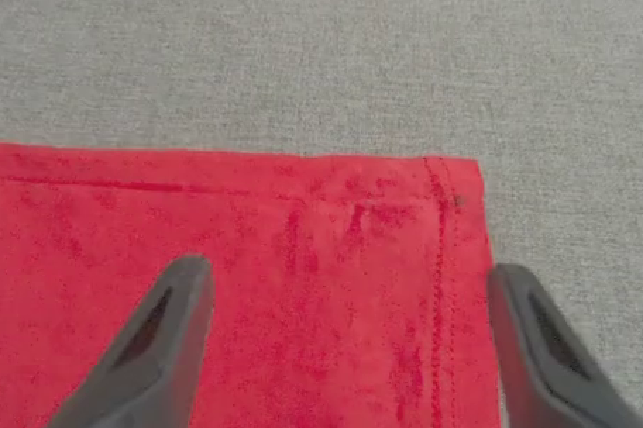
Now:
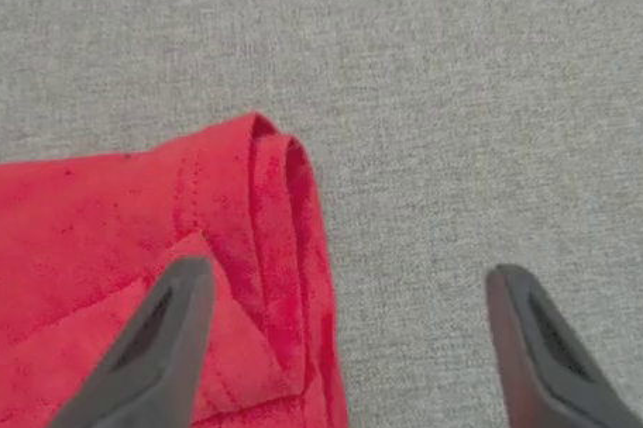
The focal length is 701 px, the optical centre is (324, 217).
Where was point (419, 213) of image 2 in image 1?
out of view
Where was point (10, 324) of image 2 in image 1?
out of view
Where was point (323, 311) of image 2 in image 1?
out of view
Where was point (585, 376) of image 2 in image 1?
on the gripper
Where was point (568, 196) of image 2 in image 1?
out of view
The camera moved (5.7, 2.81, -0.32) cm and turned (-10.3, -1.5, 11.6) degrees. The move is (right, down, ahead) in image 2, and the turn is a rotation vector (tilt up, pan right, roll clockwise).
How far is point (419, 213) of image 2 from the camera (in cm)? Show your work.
Same point in image 1: out of view, so can't triangulate
Depth by eye ≈ 18.1 cm
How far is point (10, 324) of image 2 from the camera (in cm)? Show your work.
Same point in image 1: out of view, so can't triangulate
Depth by eye ≈ 17.8 cm
